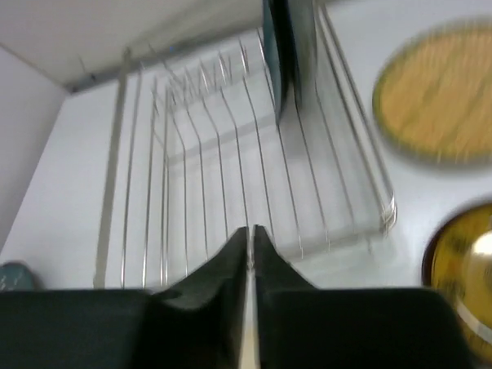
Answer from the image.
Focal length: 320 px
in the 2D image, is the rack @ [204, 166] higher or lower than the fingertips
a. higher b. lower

a

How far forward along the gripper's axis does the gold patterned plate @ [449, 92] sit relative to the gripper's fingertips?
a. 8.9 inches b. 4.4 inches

a

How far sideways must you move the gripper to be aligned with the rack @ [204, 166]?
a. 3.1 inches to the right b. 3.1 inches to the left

b

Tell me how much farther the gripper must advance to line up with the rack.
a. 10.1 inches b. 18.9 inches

a

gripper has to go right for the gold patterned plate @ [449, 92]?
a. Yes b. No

a

